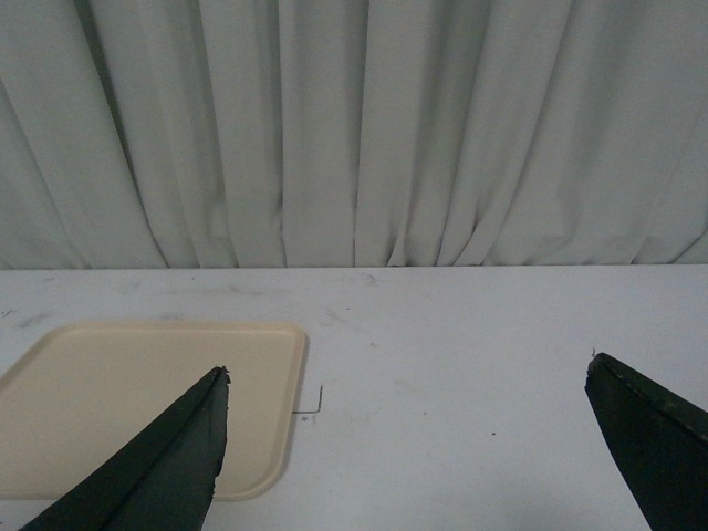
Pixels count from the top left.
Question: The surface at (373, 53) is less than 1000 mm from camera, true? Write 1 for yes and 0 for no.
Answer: 1

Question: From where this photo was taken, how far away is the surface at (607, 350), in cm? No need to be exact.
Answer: Approximately 50 cm.

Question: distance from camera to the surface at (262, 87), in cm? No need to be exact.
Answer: Approximately 48 cm.

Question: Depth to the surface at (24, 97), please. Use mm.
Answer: Approximately 486 mm.

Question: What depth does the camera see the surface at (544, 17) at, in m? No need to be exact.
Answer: Approximately 0.44 m.

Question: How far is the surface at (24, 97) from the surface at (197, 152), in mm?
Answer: Approximately 190 mm.

